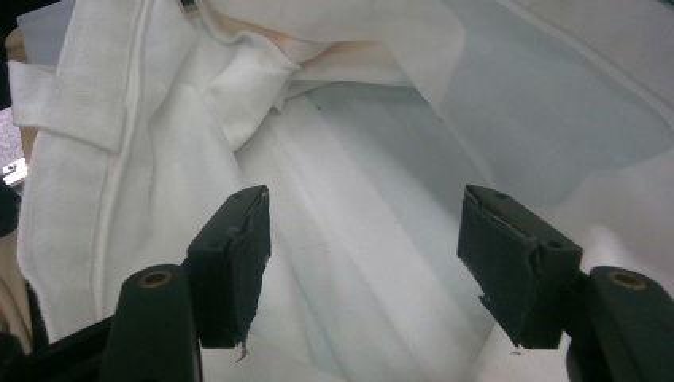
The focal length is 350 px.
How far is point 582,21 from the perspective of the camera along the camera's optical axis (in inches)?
4.56

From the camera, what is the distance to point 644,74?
112 mm

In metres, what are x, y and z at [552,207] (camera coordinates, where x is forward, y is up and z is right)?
(0.173, -0.008, 0.110)

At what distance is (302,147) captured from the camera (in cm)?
23.7

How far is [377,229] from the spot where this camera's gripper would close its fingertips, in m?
0.094

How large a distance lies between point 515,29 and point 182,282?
0.161m

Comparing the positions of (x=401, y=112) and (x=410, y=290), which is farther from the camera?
(x=401, y=112)

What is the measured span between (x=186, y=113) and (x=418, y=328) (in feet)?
0.568

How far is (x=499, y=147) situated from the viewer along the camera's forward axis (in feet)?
0.621

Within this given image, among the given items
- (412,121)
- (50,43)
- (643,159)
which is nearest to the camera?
(643,159)

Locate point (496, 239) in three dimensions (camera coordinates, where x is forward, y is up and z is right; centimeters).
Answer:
(8.0, -1.1, 3.8)

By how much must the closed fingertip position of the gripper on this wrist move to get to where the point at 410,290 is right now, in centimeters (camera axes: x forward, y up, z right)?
(7.3, -4.5, 3.1)

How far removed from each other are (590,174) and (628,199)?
23mm

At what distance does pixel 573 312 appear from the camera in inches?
2.59

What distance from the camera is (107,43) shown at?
0.158 meters

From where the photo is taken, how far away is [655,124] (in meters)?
0.122

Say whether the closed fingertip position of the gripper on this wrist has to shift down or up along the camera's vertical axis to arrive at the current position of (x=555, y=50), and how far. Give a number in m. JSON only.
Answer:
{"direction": "up", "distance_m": 0.065}

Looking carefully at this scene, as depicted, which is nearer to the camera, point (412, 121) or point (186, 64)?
point (186, 64)

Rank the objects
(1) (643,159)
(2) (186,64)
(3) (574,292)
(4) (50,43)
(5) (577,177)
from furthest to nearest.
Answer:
1. (4) (50,43)
2. (2) (186,64)
3. (5) (577,177)
4. (1) (643,159)
5. (3) (574,292)

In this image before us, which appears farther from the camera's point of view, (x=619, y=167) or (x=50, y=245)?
(x=619, y=167)

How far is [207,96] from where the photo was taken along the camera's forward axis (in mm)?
206

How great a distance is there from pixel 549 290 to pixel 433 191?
0.146 metres

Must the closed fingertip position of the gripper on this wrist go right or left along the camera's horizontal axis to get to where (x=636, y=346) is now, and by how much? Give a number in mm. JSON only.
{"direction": "right", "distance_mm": 35}

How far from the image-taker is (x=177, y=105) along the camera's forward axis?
0.197 m

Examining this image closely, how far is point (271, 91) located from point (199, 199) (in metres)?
0.083

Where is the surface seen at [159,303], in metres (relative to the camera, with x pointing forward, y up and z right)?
(0.060, -0.020, -0.031)

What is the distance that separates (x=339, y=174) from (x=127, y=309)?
17.3 cm
